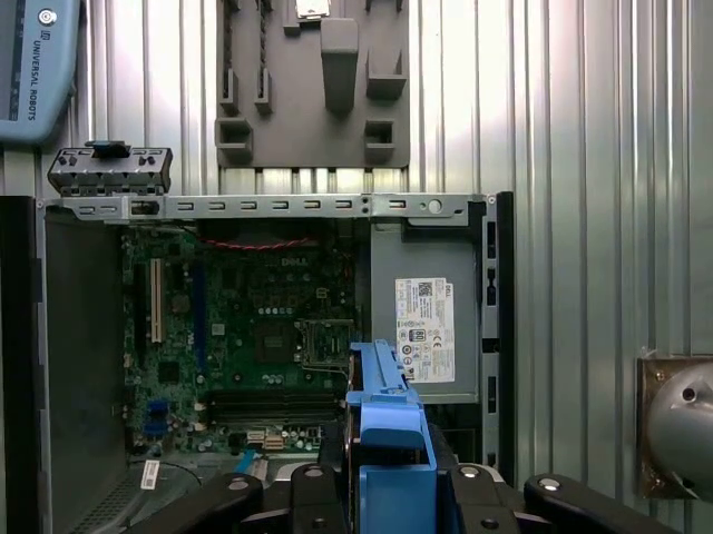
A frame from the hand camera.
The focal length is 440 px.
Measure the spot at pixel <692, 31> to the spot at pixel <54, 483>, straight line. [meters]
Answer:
0.758
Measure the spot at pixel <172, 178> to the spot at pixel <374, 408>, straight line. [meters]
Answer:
0.426
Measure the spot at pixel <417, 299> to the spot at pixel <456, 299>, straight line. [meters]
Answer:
0.029
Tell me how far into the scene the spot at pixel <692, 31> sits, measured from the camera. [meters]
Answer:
0.495
